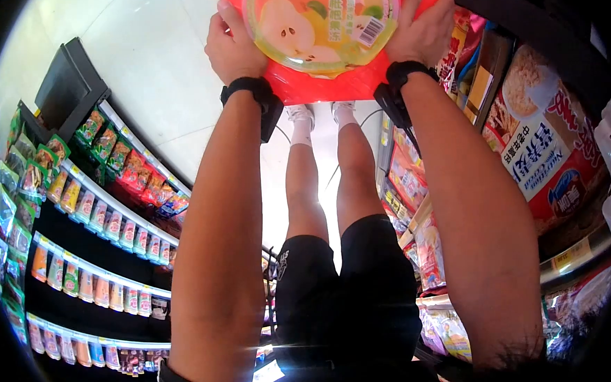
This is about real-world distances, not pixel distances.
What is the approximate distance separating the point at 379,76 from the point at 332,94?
2.96 inches

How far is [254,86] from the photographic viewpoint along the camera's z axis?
0.709ft

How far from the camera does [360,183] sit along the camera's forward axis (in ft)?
1.620

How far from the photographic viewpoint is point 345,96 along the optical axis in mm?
292

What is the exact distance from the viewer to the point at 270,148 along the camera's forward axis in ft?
4.022

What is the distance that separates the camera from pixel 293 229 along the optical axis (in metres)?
0.612

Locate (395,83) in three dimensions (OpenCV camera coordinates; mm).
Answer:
(107, -125, 215)

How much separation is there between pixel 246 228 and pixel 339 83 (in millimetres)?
235

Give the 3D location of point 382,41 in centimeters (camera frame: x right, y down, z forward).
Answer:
(8.6, -16.4, 18.4)

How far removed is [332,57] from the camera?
0.211 m

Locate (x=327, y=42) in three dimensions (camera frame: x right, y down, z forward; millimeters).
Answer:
(25, -162, 193)

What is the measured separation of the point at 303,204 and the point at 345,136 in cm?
25.7

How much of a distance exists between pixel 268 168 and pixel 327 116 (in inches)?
19.21

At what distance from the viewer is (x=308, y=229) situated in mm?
616

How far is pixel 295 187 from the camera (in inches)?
27.50

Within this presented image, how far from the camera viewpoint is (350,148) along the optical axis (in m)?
0.609

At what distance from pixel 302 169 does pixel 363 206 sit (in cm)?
31.3
